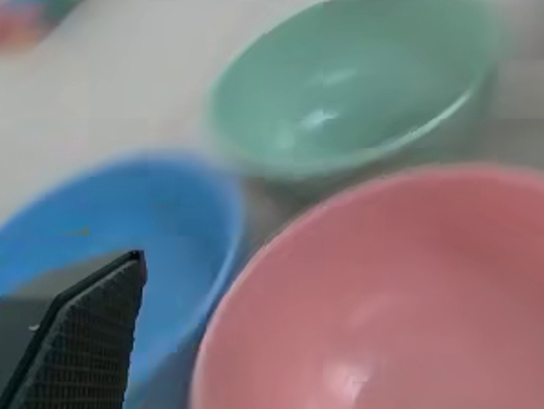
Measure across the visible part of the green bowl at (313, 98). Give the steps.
True size ≈ 13.2 cm
Opposite edges: (208, 125), (502, 50)
Size in the image = √((502 − 208)² + (125 − 50)²) = 303 px
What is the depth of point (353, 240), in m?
0.257
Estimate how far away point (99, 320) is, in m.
0.085
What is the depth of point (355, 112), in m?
0.367
